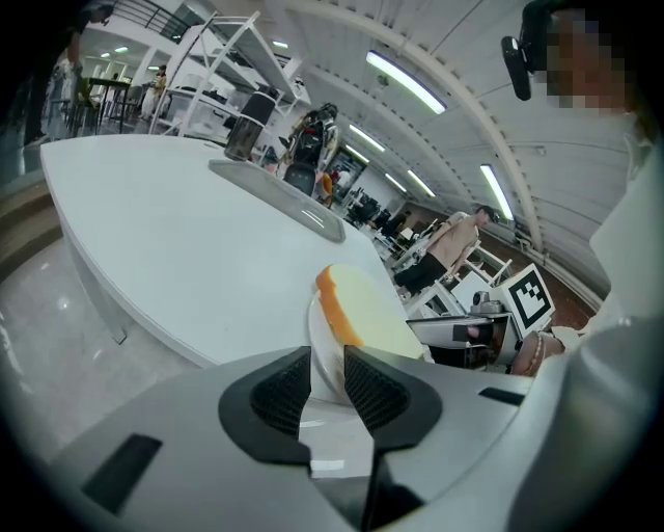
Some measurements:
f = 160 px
the bread @ 365,319 vs the point at 250,337, which is further away bread @ 365,319
What's the camera's distance to the point at 309,251, in centimeters? Leave out the unit. 24.0
How much more distant than the point at 247,355 is the point at 395,147, in centimeters? Leave out the unit. 374.9
